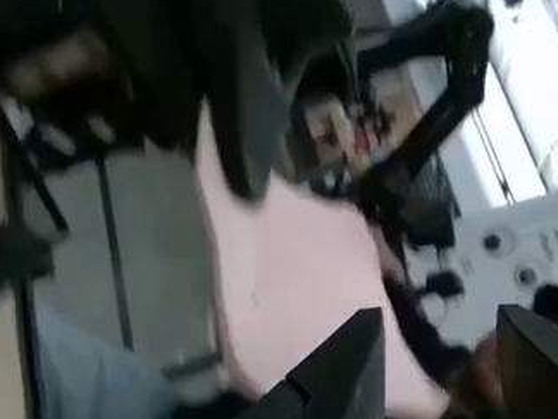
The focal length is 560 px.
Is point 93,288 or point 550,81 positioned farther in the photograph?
point 550,81

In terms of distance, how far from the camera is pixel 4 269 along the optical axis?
0.36 metres

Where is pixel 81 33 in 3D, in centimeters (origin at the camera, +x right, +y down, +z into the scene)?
(-6.5, -5.9, 20.6)

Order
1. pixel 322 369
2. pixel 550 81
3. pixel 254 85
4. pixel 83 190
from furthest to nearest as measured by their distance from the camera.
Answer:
pixel 550 81
pixel 83 190
pixel 254 85
pixel 322 369

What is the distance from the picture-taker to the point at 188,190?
341.4cm

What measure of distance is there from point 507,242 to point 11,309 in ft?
8.42

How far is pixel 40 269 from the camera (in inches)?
15.50

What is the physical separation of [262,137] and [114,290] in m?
2.18

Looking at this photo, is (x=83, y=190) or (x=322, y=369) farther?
(x=83, y=190)

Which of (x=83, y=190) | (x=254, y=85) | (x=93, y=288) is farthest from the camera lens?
(x=83, y=190)

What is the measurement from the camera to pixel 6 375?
0.34 meters

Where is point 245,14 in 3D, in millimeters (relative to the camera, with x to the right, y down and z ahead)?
(-8, -50, 148)

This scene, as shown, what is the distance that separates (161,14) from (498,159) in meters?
3.61

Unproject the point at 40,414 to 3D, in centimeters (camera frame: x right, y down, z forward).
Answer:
(-13.5, 11.9, 34.9)

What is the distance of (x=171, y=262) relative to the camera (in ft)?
9.31

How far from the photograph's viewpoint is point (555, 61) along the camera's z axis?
3.16 m

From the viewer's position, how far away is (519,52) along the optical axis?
338.9cm

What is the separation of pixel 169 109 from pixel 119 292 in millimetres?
2194

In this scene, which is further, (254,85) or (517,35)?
(517,35)

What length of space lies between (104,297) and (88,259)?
0.14m

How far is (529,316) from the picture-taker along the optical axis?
91 millimetres

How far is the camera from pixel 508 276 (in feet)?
8.30

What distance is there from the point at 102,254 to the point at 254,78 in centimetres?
219.4
